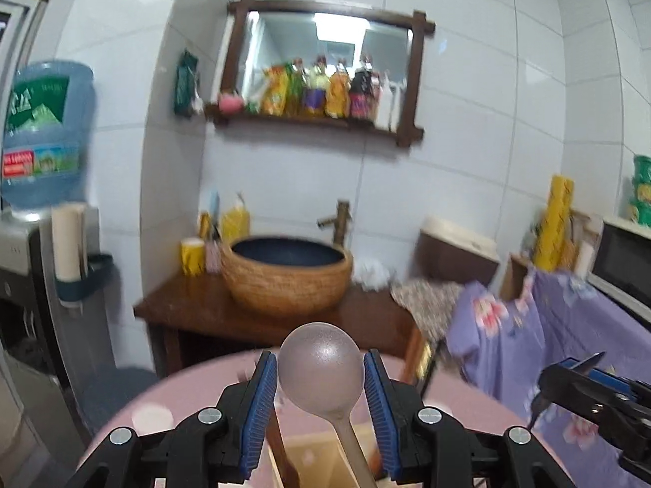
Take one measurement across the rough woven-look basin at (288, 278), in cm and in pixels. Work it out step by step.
Real span ~ 34.2 cm
Edges: (222, 276), (350, 276)
Apparent span = 350 - 222 = 128 px
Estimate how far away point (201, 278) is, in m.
0.96
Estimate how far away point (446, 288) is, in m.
0.91
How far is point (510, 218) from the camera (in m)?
1.06
